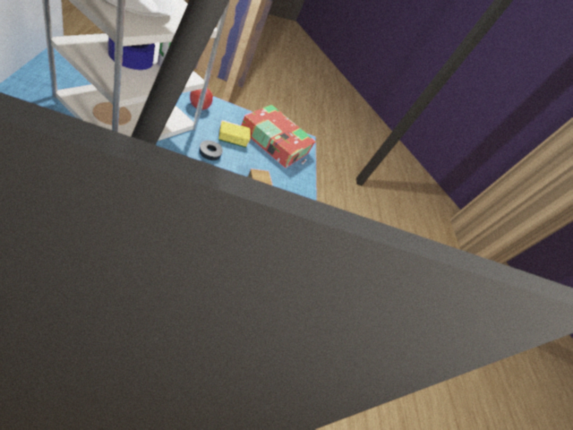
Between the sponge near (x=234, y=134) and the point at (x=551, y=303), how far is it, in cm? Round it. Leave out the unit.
93

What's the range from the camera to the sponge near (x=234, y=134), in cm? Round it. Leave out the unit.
106

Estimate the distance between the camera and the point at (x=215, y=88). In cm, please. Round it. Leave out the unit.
271

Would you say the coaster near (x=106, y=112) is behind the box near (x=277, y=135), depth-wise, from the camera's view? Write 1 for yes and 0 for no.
0

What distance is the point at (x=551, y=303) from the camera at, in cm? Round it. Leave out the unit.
28

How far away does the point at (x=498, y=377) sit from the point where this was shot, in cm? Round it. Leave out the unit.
200

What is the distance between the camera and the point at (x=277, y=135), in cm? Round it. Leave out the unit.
111

